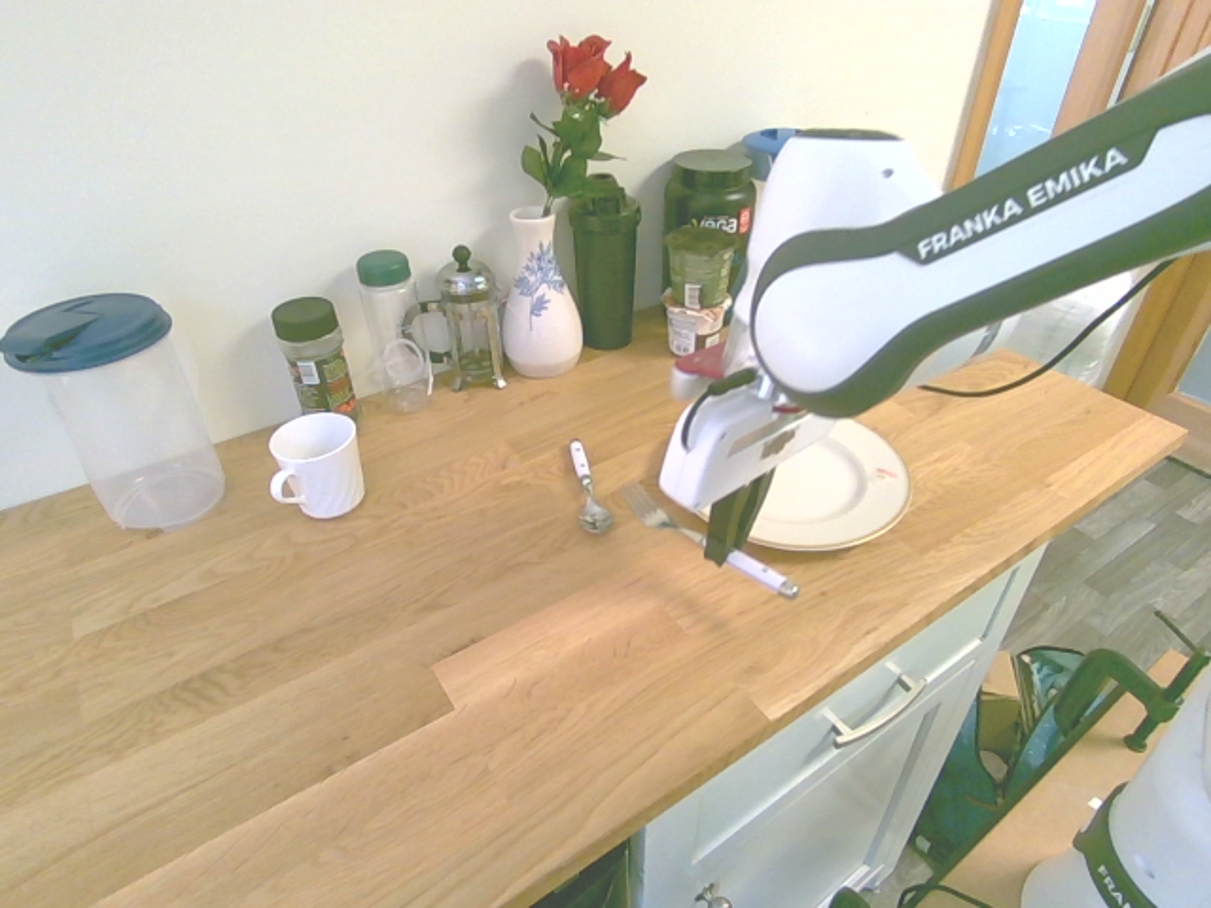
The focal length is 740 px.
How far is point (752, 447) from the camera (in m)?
0.543
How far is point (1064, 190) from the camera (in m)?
0.294
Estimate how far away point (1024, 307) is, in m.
0.319
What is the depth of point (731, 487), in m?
0.548
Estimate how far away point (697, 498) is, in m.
0.518
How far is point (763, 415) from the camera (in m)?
0.529
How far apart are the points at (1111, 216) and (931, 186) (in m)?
0.165
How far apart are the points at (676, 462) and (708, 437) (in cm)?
3.2
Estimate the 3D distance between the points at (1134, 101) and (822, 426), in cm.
35.9
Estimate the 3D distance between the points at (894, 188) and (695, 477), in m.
0.215
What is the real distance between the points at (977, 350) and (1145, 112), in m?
0.158
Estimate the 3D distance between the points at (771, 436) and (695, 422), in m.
0.090
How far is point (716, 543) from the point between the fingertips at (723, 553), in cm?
2.1
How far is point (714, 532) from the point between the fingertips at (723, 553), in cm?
3.1
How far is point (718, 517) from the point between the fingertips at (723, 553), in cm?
4.9
